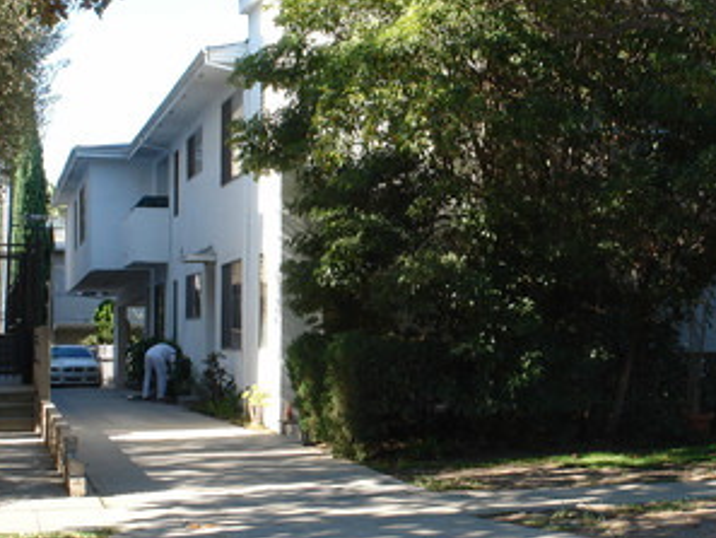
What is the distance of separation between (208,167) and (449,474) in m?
12.5

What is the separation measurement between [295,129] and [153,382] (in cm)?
1428

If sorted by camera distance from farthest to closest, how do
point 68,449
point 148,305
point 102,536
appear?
point 148,305
point 68,449
point 102,536

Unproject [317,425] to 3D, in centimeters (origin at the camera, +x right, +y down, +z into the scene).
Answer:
(-52, 204, 1776)

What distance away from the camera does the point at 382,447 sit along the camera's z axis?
1681 centimetres

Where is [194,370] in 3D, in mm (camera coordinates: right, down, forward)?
(-3358, 2094, 28571)

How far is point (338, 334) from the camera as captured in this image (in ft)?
55.9

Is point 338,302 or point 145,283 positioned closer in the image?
point 338,302

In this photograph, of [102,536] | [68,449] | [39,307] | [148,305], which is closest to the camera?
[102,536]

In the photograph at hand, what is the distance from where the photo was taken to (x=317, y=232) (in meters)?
18.2

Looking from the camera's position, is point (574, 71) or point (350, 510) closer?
point (350, 510)

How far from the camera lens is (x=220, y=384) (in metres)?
25.3

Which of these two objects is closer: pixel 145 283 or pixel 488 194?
pixel 488 194

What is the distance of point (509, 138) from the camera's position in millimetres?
15633

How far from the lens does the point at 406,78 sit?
49.1 feet

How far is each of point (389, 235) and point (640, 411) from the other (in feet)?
13.2

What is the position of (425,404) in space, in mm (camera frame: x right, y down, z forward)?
(822, 1640, 16402)

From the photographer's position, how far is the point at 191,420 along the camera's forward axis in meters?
23.6

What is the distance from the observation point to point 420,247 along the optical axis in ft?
54.0

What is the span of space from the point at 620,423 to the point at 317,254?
451 centimetres

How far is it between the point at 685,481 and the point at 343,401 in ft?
14.1

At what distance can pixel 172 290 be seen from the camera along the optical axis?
1232 inches

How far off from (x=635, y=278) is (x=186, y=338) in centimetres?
1471
